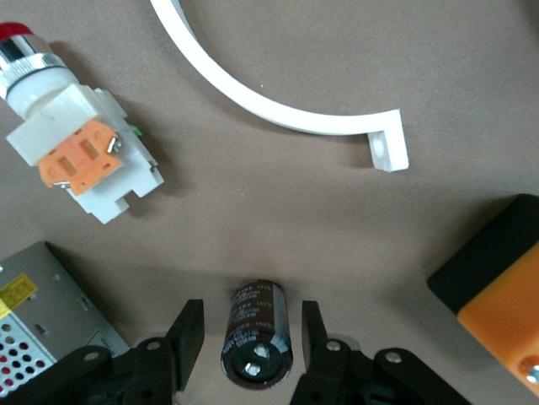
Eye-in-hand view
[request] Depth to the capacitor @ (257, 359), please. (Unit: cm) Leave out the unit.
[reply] 13.2
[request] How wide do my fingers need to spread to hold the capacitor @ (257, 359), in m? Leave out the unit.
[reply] 0.026
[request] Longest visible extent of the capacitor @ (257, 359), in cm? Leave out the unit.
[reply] 5.1
